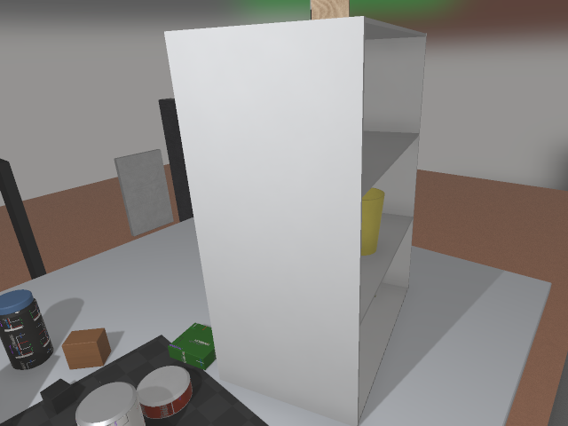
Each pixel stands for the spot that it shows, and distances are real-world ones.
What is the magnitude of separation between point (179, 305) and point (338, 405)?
476mm

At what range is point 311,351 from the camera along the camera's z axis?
56.6cm

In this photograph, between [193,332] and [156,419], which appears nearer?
[156,419]

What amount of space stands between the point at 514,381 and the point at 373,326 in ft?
0.875

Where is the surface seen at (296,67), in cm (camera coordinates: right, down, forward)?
(1.5, -16.0, 42.2)

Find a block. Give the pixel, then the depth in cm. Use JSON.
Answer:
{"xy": [59, 396], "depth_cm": 65.2}

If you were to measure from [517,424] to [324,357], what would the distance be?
4.468ft

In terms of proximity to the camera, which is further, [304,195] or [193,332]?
[193,332]

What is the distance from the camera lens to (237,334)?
0.629 meters

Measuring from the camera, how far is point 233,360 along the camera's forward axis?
2.159ft

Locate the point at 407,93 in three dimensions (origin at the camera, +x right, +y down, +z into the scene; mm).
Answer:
(249, -240, 753)

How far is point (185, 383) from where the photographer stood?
64.6 cm

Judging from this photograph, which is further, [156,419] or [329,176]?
[156,419]

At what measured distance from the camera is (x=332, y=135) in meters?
0.430

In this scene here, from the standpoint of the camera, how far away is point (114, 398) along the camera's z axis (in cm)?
53.5

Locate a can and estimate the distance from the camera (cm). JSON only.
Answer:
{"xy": [164, 391], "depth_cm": 63.4}

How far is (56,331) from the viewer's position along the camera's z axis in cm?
86.4

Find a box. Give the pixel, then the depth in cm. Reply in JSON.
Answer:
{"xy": [86, 348], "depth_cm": 73.4}

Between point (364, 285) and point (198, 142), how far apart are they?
12.92 inches

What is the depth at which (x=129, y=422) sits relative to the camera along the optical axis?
20.52 inches
